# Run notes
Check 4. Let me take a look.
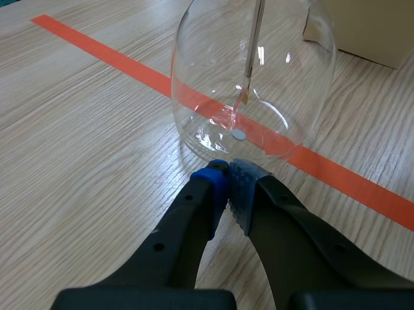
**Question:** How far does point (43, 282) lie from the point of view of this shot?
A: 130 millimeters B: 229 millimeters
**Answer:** A

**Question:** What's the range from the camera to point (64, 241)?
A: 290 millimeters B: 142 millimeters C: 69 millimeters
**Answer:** B

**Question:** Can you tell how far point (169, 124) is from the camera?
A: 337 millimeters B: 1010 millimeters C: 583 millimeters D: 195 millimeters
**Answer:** D

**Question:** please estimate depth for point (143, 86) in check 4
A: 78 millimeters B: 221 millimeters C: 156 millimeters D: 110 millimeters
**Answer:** B

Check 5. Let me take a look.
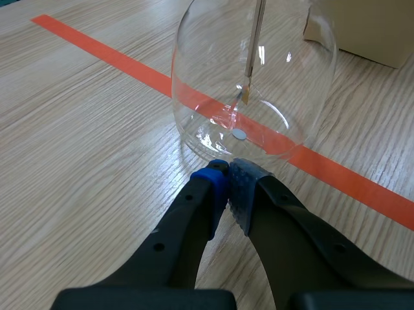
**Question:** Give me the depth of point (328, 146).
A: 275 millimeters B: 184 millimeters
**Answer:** B

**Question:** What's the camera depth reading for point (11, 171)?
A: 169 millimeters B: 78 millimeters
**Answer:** A

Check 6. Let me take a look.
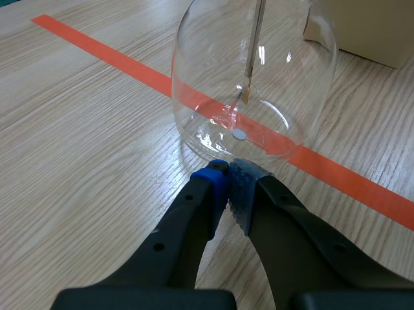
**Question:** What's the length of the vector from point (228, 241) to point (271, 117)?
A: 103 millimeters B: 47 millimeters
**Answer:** A

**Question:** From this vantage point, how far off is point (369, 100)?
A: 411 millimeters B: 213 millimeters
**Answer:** B

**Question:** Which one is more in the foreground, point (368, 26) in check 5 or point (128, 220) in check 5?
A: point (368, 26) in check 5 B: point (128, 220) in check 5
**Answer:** B

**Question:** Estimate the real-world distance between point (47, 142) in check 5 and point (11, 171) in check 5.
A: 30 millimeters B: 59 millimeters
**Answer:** A

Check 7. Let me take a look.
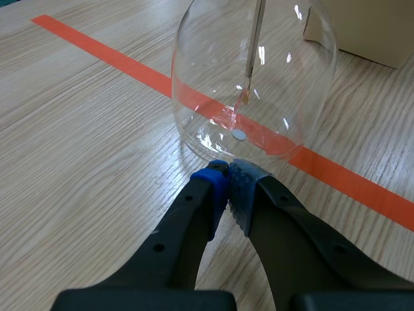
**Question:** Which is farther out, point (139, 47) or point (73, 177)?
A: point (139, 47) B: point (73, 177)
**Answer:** A

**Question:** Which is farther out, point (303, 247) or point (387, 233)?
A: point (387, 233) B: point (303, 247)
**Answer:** A

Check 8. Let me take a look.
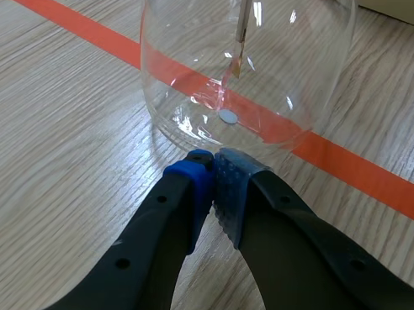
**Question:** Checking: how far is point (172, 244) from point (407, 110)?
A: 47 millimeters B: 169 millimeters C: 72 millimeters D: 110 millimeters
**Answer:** B

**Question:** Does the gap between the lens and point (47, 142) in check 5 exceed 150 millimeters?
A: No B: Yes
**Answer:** B

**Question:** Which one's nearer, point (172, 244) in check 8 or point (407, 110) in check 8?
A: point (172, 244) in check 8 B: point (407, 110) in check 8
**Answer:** A

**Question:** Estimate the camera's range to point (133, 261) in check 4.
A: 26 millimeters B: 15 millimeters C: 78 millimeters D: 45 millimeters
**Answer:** C

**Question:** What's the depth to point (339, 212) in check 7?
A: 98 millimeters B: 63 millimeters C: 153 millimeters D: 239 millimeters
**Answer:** C

